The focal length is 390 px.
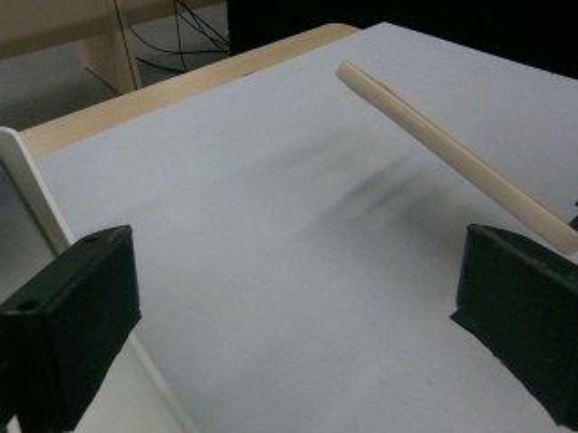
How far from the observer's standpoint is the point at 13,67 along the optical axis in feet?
6.540

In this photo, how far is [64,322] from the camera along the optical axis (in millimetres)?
63

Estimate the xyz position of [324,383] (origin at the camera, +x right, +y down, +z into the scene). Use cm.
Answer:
(1.9, 9.1, 21.3)

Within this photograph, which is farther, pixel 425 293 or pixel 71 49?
pixel 71 49

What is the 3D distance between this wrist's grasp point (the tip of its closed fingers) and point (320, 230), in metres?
0.183

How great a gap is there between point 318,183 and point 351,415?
0.612ft

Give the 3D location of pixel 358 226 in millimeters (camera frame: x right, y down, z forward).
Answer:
(52, 8, 301)

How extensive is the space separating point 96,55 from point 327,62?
5.558 feet

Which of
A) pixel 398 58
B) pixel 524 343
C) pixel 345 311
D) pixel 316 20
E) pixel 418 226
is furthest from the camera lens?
pixel 316 20

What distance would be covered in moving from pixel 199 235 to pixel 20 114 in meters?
1.845

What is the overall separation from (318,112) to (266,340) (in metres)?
0.267

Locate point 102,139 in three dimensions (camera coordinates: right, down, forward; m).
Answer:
(-0.183, -0.075, 0.372)

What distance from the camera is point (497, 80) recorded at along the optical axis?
47.9 centimetres

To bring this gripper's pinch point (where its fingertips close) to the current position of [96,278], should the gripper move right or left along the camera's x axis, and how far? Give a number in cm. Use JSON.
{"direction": "left", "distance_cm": 4.0}

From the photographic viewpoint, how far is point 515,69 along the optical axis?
0.500 metres

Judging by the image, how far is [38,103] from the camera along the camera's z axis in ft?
5.701

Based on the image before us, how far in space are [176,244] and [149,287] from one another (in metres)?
0.040

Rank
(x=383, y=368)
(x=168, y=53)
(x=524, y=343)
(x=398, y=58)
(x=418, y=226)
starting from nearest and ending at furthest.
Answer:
(x=524, y=343) → (x=383, y=368) → (x=418, y=226) → (x=398, y=58) → (x=168, y=53)

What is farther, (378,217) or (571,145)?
(571,145)

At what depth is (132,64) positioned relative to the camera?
1.633 m

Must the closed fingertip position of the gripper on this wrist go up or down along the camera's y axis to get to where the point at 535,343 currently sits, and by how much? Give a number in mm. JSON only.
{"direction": "down", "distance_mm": 17}

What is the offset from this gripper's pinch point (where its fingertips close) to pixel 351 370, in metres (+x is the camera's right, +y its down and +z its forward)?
(0.031, 0.078, 0.105)

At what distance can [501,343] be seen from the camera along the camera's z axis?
87mm

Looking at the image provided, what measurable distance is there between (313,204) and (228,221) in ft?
0.226

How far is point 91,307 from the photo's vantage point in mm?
72

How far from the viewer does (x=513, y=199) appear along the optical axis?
0.204 meters

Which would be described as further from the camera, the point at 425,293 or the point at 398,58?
the point at 398,58
